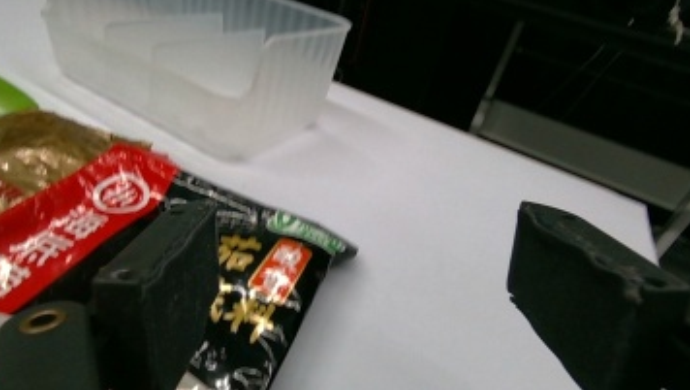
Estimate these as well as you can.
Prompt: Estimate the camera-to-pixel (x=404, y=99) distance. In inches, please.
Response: 63.4 inches

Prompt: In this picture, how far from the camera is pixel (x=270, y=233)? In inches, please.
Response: 8.2 inches

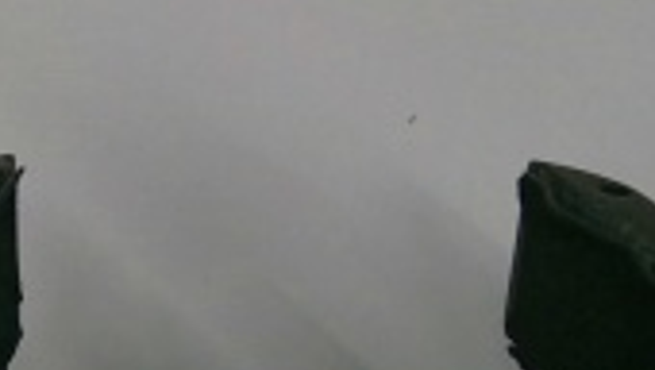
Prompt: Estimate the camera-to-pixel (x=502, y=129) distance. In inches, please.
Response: 6.4 inches

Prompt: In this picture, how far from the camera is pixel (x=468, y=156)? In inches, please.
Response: 6.2 inches

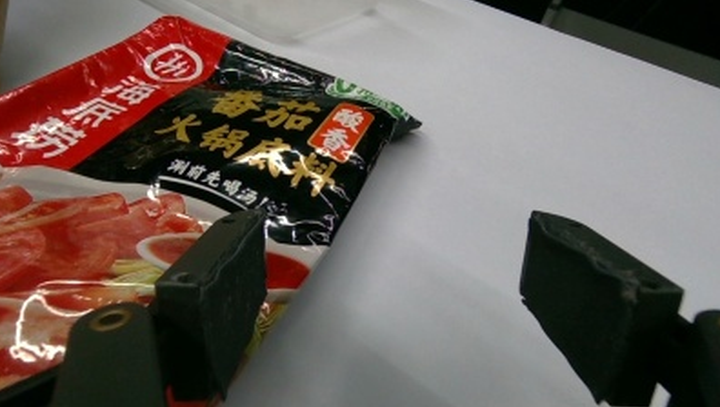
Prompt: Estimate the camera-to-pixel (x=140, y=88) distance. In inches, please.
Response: 7.2 inches

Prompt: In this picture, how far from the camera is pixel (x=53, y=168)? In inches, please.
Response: 5.7 inches

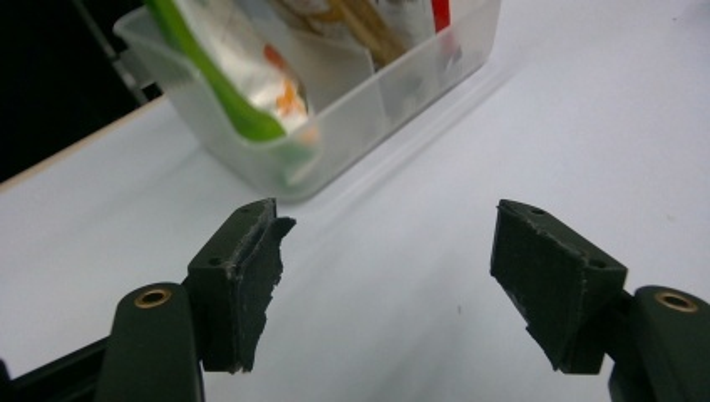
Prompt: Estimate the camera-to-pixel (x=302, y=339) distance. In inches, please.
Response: 6.2 inches

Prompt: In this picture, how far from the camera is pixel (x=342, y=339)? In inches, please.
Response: 6.1 inches

